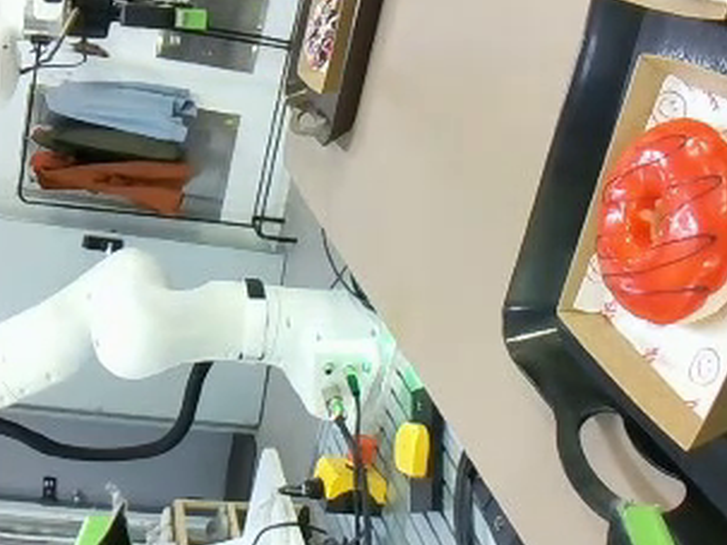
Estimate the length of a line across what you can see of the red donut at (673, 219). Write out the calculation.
True span ≈ 9.0 cm
Edges: (661, 325), (695, 121)
Span in pixels = √((695 − 661)² + (325 − 121)²) = 207 px
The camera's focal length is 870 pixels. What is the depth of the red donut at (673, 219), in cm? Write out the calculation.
Distance = focal length × true span ÷ span in pixels = 870 × 9.0 ÷ 207 = 37.8 cm
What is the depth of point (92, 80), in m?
4.338
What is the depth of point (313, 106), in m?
1.114
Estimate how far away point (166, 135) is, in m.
4.330
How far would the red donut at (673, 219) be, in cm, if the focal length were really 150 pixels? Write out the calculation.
Distance = focal length × true span ÷ span in pixels = 150 × 9.0 ÷ 207 = 6.5 cm
